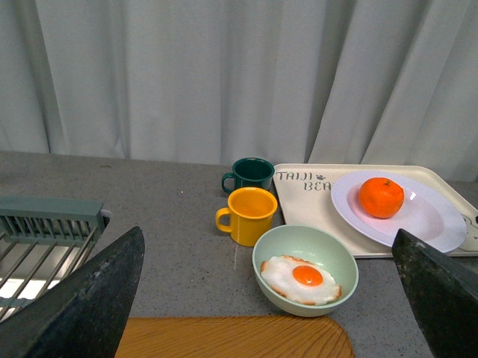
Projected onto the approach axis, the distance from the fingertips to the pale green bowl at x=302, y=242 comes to 0.257 m.
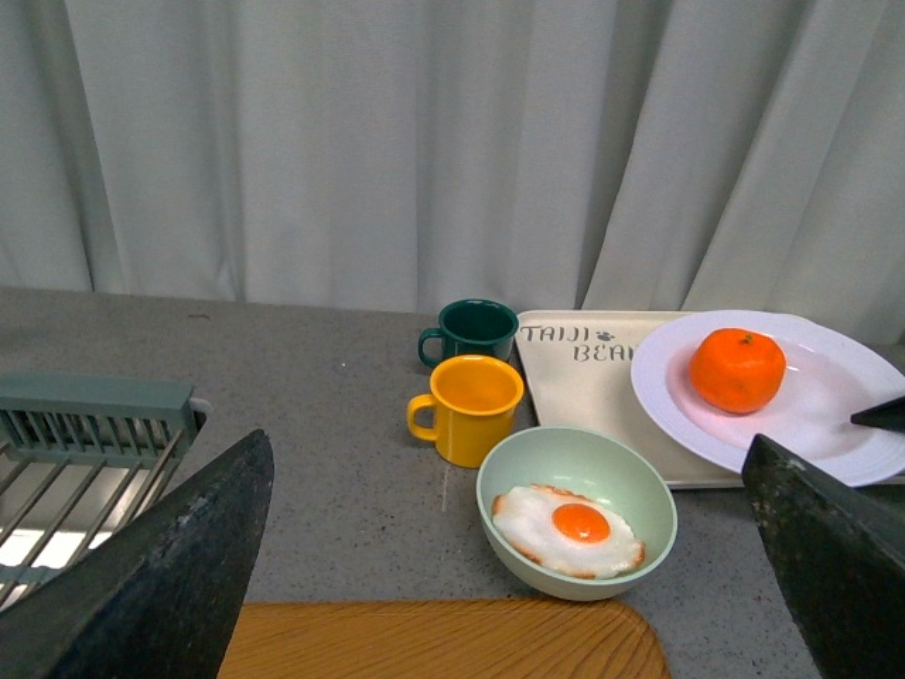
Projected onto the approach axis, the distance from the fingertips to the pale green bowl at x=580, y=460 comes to 0.255 m.
